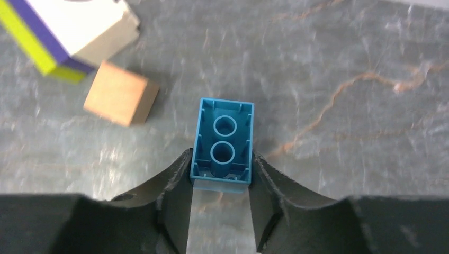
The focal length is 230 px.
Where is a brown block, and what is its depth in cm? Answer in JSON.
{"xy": [120, 98], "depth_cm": 13.6}
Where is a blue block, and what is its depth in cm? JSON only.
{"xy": [220, 171], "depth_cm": 12.4}
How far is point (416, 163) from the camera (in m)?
0.177
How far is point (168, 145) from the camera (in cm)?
16.7
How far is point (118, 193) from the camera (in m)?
0.167
